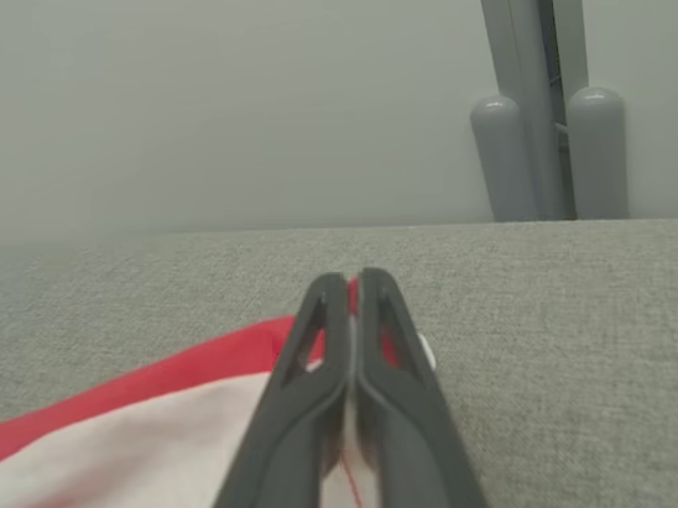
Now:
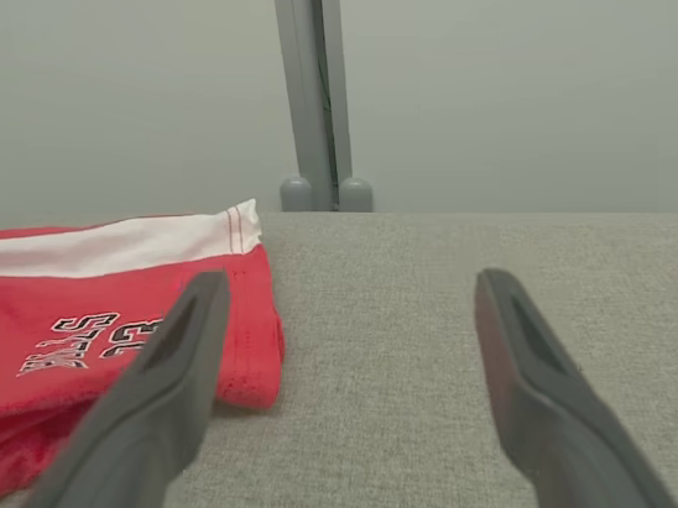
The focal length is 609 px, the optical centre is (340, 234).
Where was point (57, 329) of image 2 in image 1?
out of view
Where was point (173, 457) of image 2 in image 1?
on the gripper
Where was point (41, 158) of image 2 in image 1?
[171, 108]
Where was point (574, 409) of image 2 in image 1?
on the gripper
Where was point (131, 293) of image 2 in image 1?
out of view
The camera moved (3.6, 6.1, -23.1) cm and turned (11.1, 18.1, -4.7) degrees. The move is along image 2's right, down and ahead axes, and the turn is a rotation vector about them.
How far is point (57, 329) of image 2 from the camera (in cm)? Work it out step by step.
Same point in image 1: out of view, so can't triangulate
Estimated depth ≈ 26.3 cm
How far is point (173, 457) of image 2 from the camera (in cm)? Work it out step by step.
Same point in image 1: it moves with the camera, so can't triangulate
Estimated depth ≈ 7.9 cm
